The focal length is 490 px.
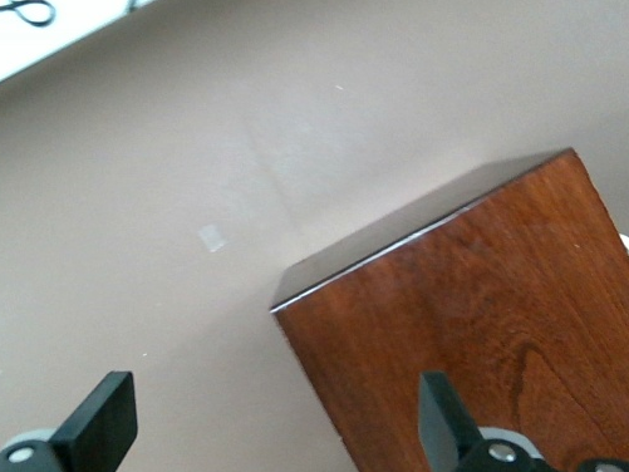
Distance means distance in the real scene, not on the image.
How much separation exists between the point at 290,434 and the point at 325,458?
5.1cm

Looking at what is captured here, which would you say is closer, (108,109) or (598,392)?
(598,392)

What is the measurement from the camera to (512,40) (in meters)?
0.559

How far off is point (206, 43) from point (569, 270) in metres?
0.446

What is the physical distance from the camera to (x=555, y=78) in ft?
1.843

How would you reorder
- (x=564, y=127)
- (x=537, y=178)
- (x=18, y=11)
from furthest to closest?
(x=564, y=127) > (x=18, y=11) > (x=537, y=178)

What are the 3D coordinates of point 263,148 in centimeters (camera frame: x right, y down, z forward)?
(-6.1, -10.3, 56.6)

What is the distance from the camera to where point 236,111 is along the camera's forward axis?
22.17 inches

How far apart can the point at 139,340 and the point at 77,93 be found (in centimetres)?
30.6

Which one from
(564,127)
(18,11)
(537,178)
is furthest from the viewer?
(564,127)

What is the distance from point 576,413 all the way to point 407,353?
13.5cm

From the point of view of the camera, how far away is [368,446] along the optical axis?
1.231ft

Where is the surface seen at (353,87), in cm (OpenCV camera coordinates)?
(4.5, -17.3, 56.2)

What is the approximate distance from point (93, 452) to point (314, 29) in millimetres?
528

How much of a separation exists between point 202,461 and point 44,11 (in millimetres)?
550

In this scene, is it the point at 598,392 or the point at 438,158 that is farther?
the point at 438,158

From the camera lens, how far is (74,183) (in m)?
0.567

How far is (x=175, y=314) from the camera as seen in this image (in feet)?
1.899

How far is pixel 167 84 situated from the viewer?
1.838 feet

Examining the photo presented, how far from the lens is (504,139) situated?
56.6 cm

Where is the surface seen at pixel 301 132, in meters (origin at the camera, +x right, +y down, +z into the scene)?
(-0.015, -0.121, 0.565)

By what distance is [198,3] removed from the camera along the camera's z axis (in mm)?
554
